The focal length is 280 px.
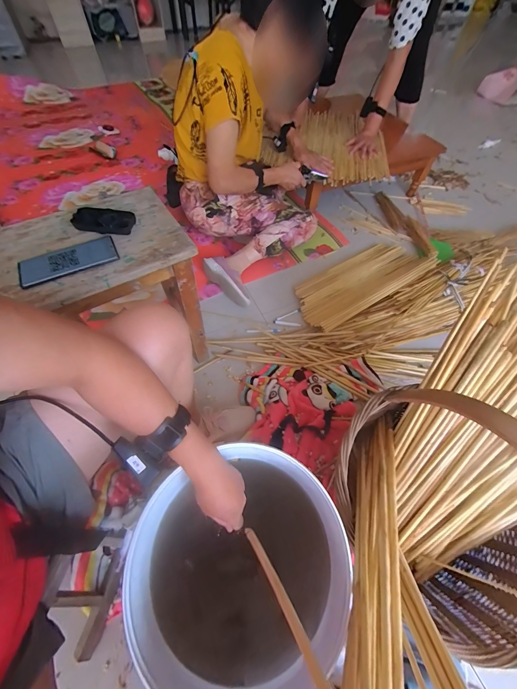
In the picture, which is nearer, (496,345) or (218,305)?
(496,345)

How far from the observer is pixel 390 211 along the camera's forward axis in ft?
4.374

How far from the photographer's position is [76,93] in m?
1.875

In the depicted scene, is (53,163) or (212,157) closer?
(212,157)

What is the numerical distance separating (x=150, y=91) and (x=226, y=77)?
1.913m

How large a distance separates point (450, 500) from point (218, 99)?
44.42 inches

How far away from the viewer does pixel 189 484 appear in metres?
0.469

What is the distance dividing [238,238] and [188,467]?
1069 millimetres

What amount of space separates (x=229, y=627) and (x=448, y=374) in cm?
55.2

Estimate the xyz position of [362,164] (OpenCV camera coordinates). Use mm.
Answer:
(421, -729, 1121)

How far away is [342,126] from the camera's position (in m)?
1.307

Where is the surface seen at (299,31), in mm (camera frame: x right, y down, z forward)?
(161, -1242, 1101)

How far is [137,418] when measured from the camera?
348mm

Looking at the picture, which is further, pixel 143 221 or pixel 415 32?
pixel 415 32

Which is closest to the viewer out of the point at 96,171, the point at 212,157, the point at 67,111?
the point at 212,157

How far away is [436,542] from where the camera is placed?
0.509 m

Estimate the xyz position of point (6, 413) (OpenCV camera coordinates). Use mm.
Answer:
(-334, 92, 368)

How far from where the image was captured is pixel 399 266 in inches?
44.73

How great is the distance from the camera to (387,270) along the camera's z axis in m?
1.123

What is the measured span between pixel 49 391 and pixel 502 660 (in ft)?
2.368

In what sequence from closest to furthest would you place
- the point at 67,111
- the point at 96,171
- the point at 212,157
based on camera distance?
the point at 212,157 → the point at 96,171 → the point at 67,111

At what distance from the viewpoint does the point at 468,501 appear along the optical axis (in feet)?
1.640

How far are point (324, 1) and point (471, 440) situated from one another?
5.065 ft
